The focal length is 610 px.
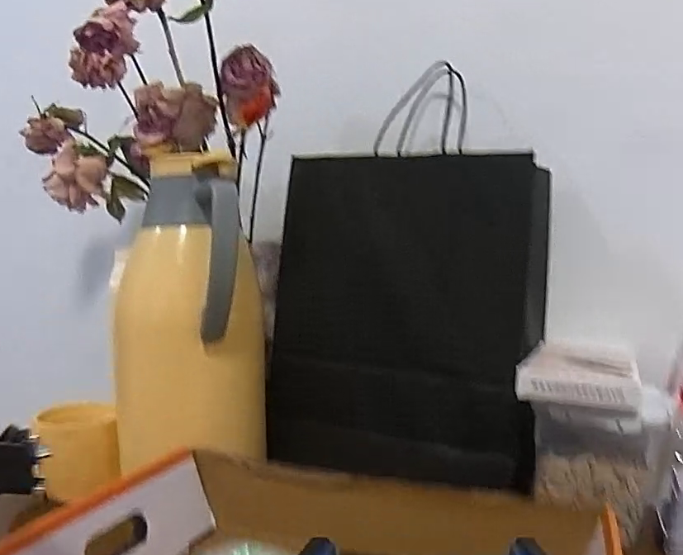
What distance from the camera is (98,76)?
0.637 m

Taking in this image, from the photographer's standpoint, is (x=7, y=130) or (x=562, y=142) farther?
(x=7, y=130)

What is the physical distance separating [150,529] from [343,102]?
0.505m

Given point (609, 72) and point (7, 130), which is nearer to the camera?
point (609, 72)

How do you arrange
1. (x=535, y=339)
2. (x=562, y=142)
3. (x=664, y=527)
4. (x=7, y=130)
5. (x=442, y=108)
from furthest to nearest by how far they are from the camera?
(x=7, y=130) → (x=442, y=108) → (x=562, y=142) → (x=535, y=339) → (x=664, y=527)

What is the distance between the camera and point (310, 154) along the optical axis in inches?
28.44

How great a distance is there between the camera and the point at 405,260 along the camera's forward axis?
1.821 ft

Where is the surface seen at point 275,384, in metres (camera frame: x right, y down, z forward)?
(-0.068, 0.107, 0.615)

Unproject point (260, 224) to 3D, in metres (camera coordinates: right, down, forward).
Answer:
(-0.099, -0.067, 0.752)

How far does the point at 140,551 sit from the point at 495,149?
502mm

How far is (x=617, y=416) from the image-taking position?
427mm

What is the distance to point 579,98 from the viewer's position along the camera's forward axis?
584mm

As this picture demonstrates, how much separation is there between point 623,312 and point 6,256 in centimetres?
101.6

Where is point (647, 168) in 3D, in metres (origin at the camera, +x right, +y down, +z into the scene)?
(0.296, -0.120, 0.553)

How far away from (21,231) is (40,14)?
0.416 meters

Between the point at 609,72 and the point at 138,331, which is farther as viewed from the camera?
the point at 609,72

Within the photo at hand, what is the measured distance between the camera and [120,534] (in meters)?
0.379

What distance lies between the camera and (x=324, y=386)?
23.21 inches

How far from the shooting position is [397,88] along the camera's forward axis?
674 mm

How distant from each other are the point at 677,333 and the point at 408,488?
0.327 meters

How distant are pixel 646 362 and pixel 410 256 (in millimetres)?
258

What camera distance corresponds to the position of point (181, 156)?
1.671 ft

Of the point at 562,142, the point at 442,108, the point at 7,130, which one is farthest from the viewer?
the point at 7,130
